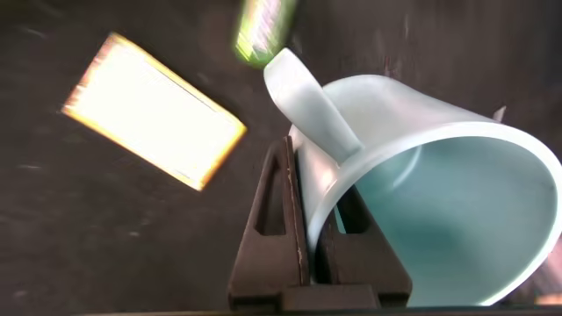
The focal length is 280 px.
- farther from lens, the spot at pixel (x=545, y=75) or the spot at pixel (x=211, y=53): The spot at pixel (x=545, y=75).
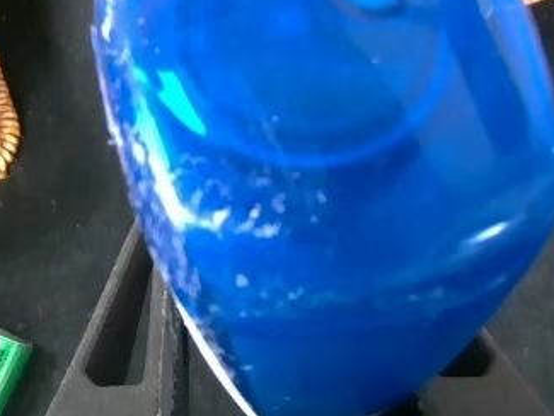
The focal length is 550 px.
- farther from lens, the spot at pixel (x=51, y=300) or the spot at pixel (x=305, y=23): The spot at pixel (x=51, y=300).
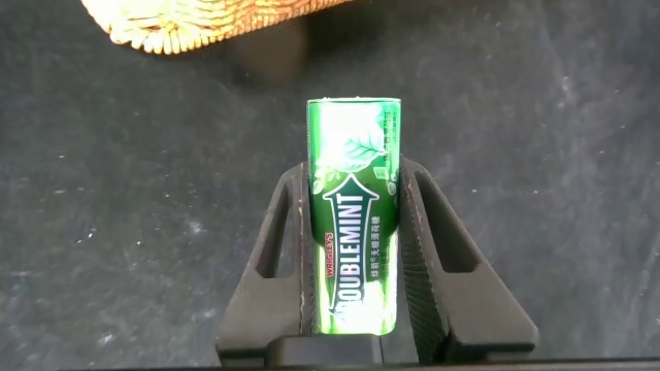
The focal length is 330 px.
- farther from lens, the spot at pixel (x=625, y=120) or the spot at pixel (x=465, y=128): The spot at pixel (x=625, y=120).
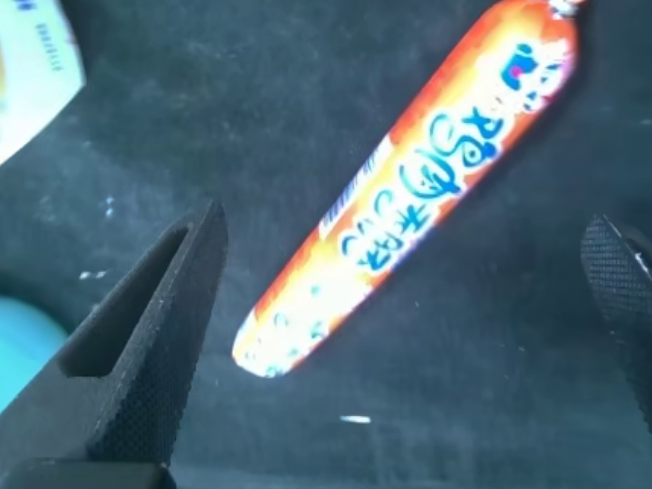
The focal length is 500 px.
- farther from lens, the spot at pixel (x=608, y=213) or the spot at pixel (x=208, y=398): The spot at pixel (x=208, y=398).
